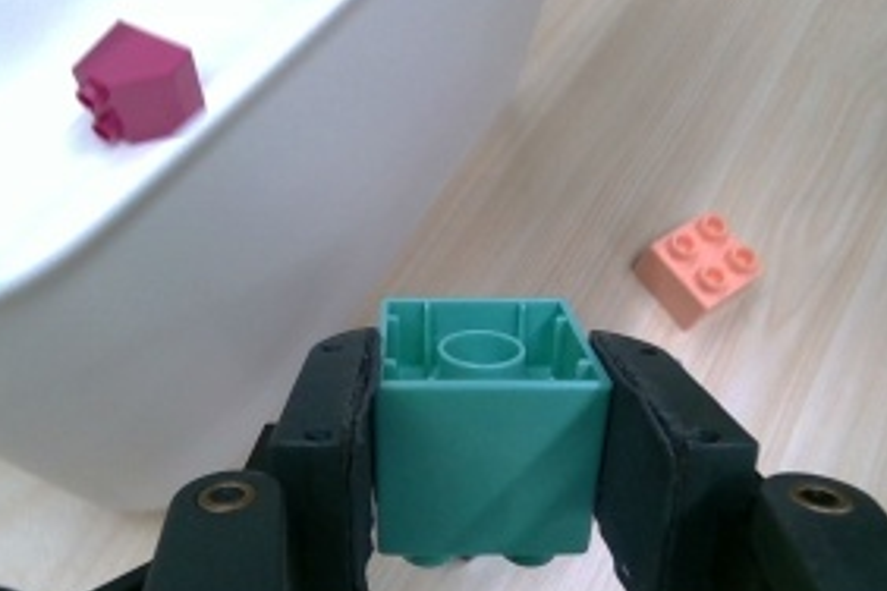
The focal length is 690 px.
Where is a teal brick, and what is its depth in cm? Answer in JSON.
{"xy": [482, 432], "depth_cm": 8.6}
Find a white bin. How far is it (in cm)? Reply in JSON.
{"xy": [231, 341], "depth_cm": 15.6}
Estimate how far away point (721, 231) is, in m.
0.255
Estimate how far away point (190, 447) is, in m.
0.176
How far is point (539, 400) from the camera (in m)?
0.086
